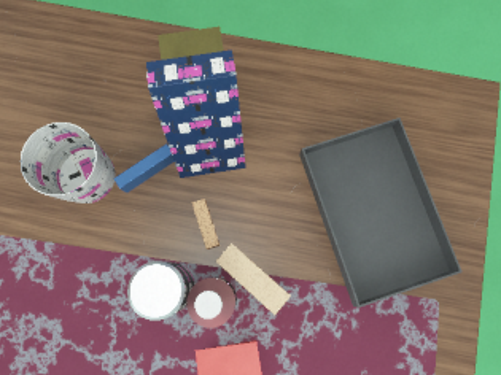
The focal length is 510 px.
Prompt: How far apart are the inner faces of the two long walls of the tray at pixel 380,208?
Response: around 14 cm

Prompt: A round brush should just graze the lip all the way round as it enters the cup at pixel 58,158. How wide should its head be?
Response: around 9 cm

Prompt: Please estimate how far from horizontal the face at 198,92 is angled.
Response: around 73 deg

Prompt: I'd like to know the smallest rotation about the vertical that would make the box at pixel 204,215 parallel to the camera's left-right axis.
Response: around 72 deg

